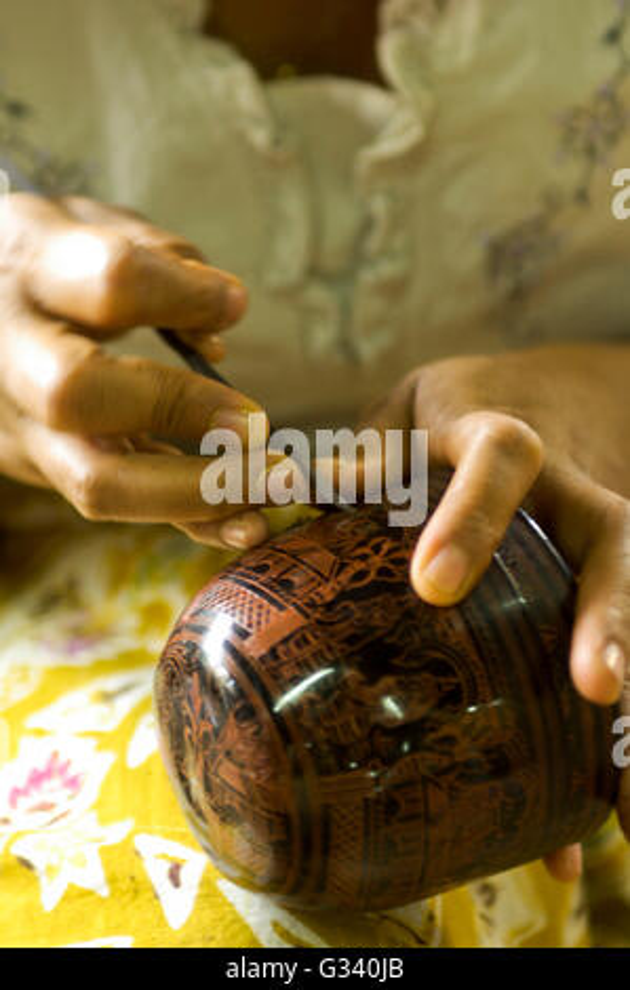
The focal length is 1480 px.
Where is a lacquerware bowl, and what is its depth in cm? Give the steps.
Pixel: (380, 719)
Edges: (156, 706), (607, 723)
Apparent size = sqrt((607 - 156)^2 + (723 - 706)^2) = 451 px
Physical size: about 10.0 cm
Distance = focal length * physical size / apparent size = 1480 * 10.0 / 451 = 32.8 cm
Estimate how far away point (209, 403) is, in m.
0.36
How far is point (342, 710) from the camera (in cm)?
32.1
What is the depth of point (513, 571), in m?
0.34
